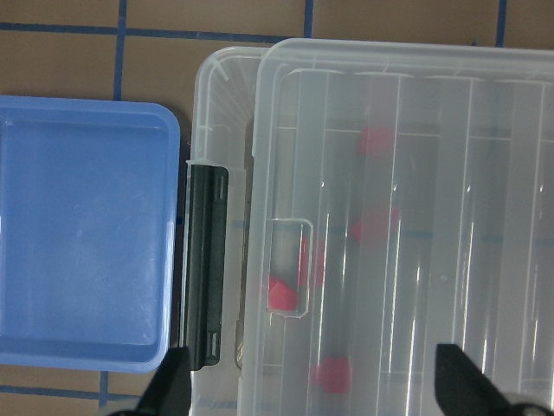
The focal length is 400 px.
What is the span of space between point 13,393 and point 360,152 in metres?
0.54

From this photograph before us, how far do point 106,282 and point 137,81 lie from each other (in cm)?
26.2

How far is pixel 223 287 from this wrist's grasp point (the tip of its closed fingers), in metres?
0.23

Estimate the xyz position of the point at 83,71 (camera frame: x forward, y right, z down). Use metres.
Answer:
(0.514, -0.251, -0.177)

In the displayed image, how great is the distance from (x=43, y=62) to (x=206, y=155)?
13.00 inches

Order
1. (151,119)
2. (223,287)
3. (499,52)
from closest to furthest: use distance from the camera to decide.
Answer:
(499,52) < (223,287) < (151,119)

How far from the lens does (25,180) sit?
518 millimetres

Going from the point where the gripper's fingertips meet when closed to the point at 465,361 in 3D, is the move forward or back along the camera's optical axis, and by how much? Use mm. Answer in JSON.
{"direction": "back", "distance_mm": 32}

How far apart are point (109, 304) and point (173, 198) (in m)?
0.17

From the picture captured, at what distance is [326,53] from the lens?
318 mm

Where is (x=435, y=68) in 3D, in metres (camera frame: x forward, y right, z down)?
(0.315, 0.123, -0.111)

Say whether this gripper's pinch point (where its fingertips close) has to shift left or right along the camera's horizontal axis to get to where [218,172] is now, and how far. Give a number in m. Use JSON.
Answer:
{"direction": "left", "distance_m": 0.065}

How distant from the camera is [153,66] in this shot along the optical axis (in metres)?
0.51

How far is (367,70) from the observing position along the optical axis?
33.2 cm

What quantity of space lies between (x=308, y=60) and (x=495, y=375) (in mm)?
317

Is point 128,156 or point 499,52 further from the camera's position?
point 128,156

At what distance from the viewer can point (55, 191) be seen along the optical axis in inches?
20.37

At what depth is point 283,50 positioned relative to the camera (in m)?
0.32

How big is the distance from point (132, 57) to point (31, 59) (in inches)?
5.19

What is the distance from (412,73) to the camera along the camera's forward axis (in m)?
0.33

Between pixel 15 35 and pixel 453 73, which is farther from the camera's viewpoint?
pixel 15 35

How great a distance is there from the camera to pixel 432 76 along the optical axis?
323 millimetres

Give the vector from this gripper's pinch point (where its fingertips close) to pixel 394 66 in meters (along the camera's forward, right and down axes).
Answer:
(0.161, 0.080, -0.172)

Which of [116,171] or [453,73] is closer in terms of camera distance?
[453,73]

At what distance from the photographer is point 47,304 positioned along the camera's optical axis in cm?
52.3

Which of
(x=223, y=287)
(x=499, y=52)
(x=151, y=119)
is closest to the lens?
(x=499, y=52)

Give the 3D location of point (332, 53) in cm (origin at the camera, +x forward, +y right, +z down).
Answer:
(31.8, 4.2, -12.4)
